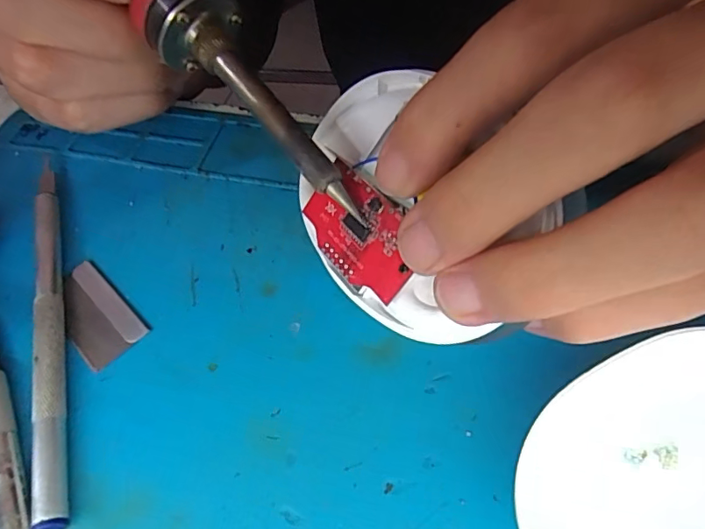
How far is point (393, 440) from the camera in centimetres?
13.4

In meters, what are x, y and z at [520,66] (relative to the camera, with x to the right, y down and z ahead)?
(0.034, -0.040, 0.103)

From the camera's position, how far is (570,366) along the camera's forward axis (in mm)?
127

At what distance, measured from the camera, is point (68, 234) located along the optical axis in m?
0.179

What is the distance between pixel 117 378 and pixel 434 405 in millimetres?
91

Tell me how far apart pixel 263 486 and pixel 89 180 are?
0.437 ft

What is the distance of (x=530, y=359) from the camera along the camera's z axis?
0.133m

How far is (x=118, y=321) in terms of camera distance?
0.517 feet

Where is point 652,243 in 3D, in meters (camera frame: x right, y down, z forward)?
(0.051, -0.003, 0.086)

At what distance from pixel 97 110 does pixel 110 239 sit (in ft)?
0.143

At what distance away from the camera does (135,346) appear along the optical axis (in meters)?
0.153

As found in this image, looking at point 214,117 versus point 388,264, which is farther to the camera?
point 214,117

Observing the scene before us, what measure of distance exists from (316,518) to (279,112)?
0.105 meters

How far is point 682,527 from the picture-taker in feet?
0.388

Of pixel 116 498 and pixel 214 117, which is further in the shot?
pixel 214 117

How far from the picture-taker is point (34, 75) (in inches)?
6.08

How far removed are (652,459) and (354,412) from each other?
0.075 metres

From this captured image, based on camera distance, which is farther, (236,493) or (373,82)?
(373,82)

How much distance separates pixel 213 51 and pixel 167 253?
0.221 feet

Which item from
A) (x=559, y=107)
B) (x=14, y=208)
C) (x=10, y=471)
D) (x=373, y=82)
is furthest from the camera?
(x=14, y=208)

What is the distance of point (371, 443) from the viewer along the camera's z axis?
0.134m

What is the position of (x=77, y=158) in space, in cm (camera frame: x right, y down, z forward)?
(-10.8, -4.2, 20.0)

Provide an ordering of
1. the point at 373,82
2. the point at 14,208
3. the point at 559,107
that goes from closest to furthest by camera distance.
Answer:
1. the point at 559,107
2. the point at 373,82
3. the point at 14,208
